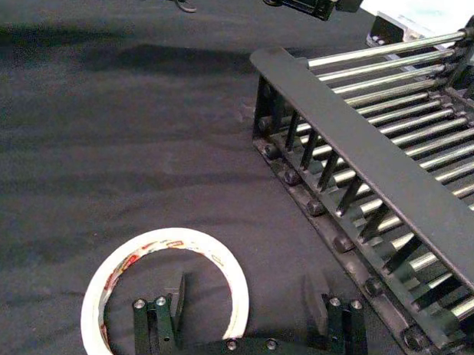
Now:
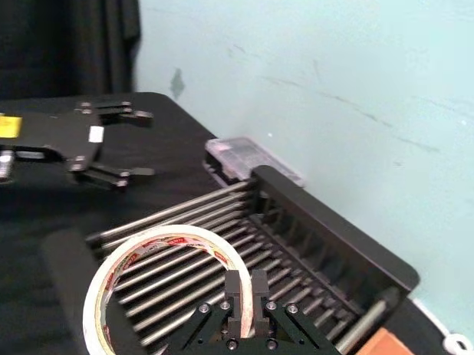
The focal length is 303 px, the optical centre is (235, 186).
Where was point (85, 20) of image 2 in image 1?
out of view
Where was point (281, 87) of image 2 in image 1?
out of view
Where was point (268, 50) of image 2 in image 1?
out of view
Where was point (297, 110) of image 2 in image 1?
out of view
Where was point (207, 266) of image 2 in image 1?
[396, 135]
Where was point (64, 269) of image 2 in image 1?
[285, 81]
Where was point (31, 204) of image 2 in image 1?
[190, 62]
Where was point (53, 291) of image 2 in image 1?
[231, 137]
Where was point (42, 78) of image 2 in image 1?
out of view
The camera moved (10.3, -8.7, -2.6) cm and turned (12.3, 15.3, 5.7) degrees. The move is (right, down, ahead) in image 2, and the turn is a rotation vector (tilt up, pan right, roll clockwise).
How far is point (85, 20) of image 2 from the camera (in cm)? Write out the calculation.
Match in image 1: out of view, so can't triangulate
Depth ≈ 83.1 cm
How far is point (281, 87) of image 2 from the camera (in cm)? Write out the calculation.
Match in image 1: out of view, so can't triangulate
Depth ≈ 47.2 cm
